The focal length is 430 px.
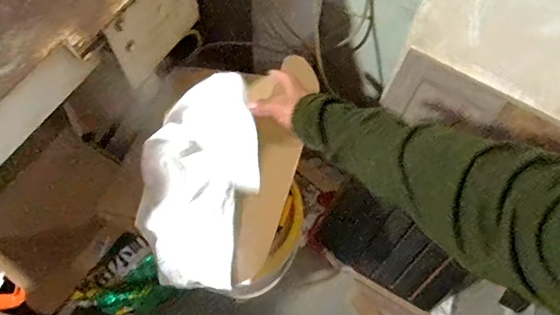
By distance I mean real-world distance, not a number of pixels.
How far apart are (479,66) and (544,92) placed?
4.77 inches

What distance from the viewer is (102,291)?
41.66 inches

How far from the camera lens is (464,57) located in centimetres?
81.5

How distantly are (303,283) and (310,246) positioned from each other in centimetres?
10.6

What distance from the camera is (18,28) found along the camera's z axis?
2.024 ft

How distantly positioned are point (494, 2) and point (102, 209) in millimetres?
975

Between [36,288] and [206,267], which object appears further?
[36,288]

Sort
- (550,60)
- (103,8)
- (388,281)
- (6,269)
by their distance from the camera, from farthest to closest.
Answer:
(388,281) > (6,269) > (550,60) > (103,8)

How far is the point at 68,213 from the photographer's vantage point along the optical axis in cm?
105.6

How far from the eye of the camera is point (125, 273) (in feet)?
3.58

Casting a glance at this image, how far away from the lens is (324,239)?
1257mm

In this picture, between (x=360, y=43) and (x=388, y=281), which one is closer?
(x=360, y=43)

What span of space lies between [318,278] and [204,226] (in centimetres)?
58.8

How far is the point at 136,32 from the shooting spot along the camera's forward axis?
0.67 m

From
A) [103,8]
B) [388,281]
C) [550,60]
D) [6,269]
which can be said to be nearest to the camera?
[103,8]

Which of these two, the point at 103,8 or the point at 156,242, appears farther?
the point at 156,242

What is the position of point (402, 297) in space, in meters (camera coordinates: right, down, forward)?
(0.344, 0.392, 1.196)

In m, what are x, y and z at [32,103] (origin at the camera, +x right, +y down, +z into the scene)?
(-0.348, -0.075, 0.597)

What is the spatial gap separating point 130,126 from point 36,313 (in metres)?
0.50

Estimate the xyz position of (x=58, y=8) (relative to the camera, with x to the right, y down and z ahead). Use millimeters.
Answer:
(-334, -224, 640)

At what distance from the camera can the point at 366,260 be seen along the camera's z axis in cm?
123.3

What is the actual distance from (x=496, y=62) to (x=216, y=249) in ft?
2.02

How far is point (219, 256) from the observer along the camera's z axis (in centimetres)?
75.7
